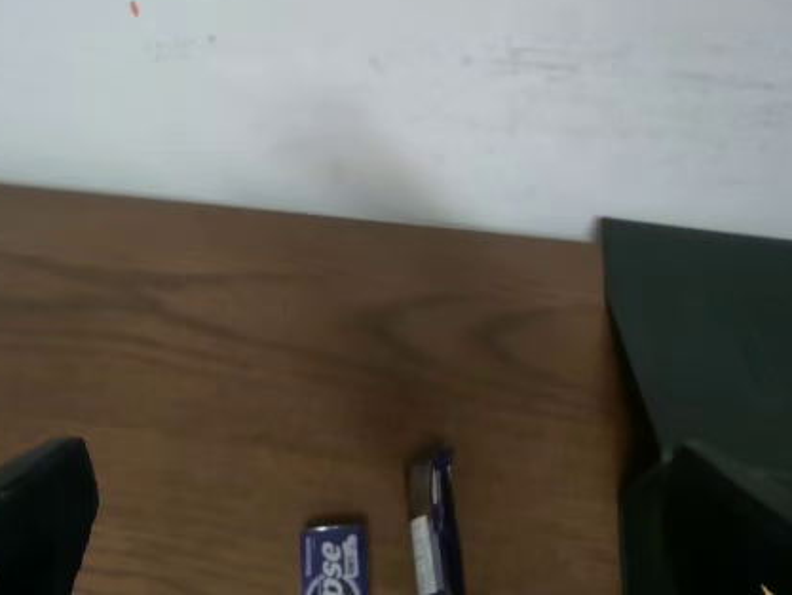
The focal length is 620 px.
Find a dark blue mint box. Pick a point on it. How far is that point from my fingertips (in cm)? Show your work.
Where the fingertips would meet: at (366, 471), depth ≈ 9.5 cm
Dark blue mint box: at (333, 544), depth ≈ 36.3 cm
Forward = object depth − fingertip depth = 36.3 − 9.5 = 26.8 cm
Right of the fingertips ≈ -2.2 cm
Down from the fingertips ≈ 13.8 cm
Total distance = √(forward² + right² + down²) = √(26.8² + (-2.2)² + 13.8²) = 30.2 cm
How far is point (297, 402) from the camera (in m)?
0.442
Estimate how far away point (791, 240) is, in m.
0.524
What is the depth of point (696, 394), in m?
0.383
